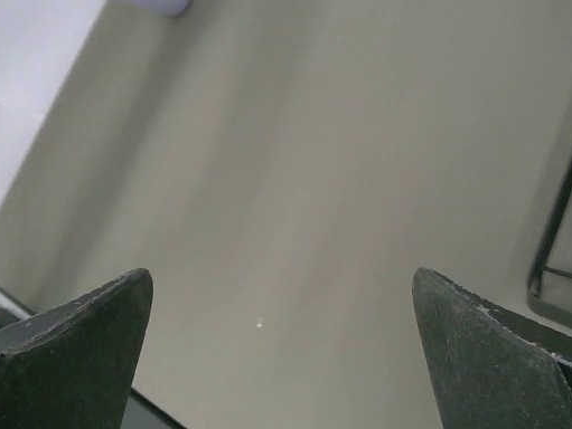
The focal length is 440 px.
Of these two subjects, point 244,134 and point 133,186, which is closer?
point 244,134

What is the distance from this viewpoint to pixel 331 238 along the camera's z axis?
1.328ft

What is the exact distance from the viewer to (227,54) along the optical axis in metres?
0.56

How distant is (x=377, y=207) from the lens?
39.3 cm

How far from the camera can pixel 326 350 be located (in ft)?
1.22

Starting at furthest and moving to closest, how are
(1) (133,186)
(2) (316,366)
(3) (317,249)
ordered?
1. (1) (133,186)
2. (3) (317,249)
3. (2) (316,366)

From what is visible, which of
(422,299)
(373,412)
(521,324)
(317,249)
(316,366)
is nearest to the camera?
(521,324)

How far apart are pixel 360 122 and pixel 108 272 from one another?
0.35 m

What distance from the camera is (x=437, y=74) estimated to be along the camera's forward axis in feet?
1.34

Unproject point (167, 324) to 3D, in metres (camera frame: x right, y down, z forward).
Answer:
(-0.126, 0.117, 0.465)

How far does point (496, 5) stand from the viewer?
40.0 centimetres

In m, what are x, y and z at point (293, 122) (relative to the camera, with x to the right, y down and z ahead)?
(0.009, -0.099, 0.471)

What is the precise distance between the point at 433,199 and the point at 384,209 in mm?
43

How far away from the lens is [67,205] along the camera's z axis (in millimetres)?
624

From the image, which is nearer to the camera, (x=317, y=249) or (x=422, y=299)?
(x=422, y=299)

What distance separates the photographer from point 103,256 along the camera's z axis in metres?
0.55

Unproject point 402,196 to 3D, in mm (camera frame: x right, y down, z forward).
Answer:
(103, -16, 385)

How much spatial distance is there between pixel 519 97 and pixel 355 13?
20.7cm

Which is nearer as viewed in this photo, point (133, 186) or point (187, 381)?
point (187, 381)

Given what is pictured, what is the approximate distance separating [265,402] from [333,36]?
384 mm

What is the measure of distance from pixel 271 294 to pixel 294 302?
27 mm

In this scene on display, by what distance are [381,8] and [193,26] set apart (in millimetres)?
281

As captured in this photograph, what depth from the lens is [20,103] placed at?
0.75m
